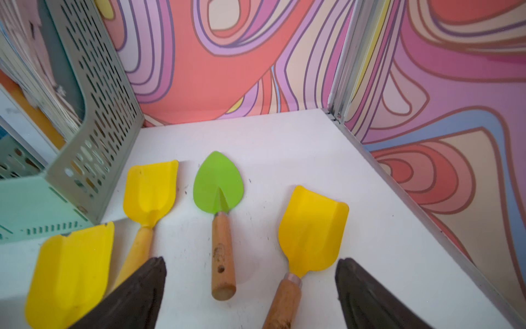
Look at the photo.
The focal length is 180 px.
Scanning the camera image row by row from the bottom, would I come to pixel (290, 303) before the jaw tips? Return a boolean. True.
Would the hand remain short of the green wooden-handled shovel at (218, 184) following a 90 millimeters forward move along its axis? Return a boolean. True
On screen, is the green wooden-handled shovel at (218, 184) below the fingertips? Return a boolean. False.
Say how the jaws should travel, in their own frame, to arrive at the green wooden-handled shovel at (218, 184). 56 millimeters to the left, 62 millimeters down and 173 millimeters forward.
